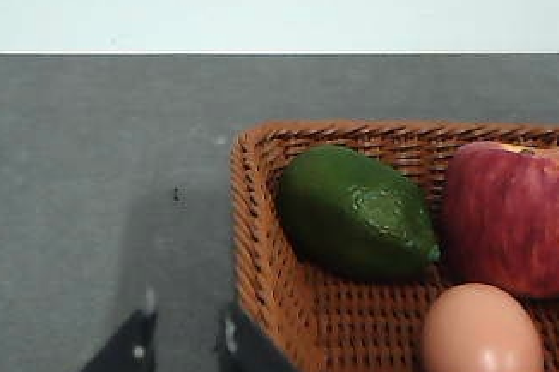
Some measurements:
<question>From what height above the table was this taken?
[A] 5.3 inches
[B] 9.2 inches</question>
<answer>B</answer>
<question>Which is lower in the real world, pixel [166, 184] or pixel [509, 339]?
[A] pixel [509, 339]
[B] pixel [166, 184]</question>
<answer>B</answer>
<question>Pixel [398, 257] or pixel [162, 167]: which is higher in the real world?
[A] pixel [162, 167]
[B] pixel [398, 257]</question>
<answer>B</answer>
